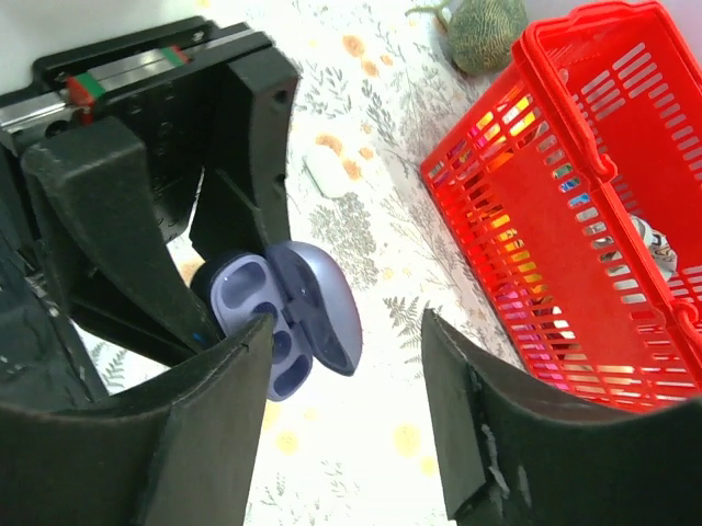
How much further from the lens than pixel [133, 107] is pixel [565, 212]? Answer: 328 mm
Would pixel [25, 121] be farther from the viewpoint than pixel [471, 61]? Answer: No
Estimate how far from the lens pixel [522, 454] is. Answer: 62 mm
Quick check: how far is pixel [208, 486] from pixel [522, 454]? Answer: 58 mm
Could you estimate how far pixel [208, 486] is from the camera? Answer: 83 mm
Camera distance of pixel [43, 229]? Answer: 111 mm
